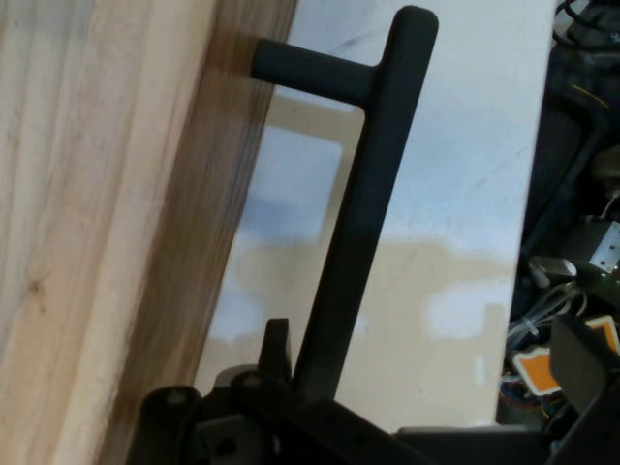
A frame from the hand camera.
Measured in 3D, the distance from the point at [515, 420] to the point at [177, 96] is 42.2 inches.
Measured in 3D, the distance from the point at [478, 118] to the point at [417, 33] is 3.7 inches.
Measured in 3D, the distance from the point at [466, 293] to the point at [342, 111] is 3.9 inches.
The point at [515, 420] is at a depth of 41.2 inches.
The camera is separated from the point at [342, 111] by 10.2 inches.
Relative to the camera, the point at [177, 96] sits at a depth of 4.5 inches.
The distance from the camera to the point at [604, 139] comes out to 43.3 inches.
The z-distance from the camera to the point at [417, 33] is 6.9 inches.
